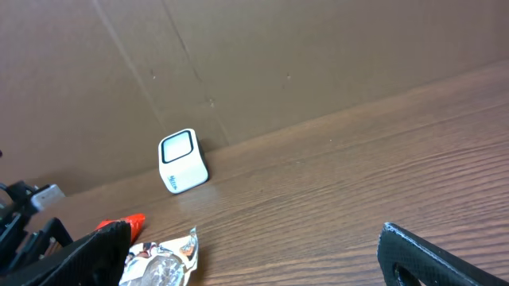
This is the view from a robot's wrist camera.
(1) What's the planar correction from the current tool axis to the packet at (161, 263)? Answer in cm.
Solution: left: 11.0 centimeters, then down: 19.2 centimeters
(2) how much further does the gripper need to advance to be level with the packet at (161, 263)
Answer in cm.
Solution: 14.9 centimeters
